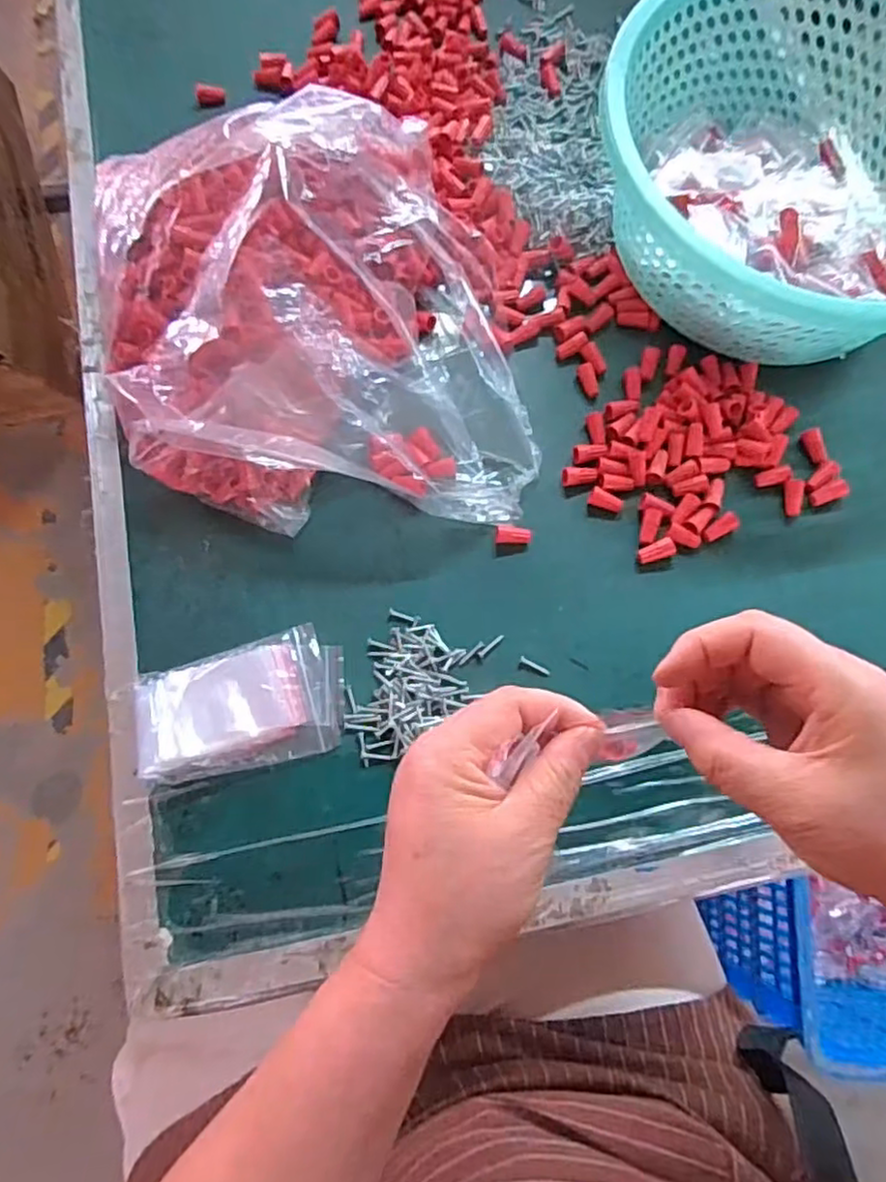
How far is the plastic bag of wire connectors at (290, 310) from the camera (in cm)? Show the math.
Opposite edges: (296, 92), (296, 534)
Real size ~ 28.5 cm
Apparent size = 534 - 92 = 442 px
Focal length ~ 670 px
Distance from the camera = focal length * real size / apparent size = 670 * 28.5 / 442 = 43.2 cm
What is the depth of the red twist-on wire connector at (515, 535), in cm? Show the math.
Opposite edges: (494, 535), (531, 536)
Real size ~ 2.4 cm
Apparent size = sqrt((531 - 494)**2 + (536 - 535)**2) = 37 px
Distance from the camera = focal length * real size / apparent size = 670 * 2.4 / 37 = 43.5 cm
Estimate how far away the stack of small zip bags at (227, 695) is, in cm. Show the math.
Opposite edges: (137, 729), (343, 683)
Real size ~ 12.5 cm
Apparent size = sqrt((343 - 137)**2 + (729 - 683)**2) = 211 px
Distance from the camera = focal length * real size / apparent size = 670 * 12.5 / 211 = 39.7 cm
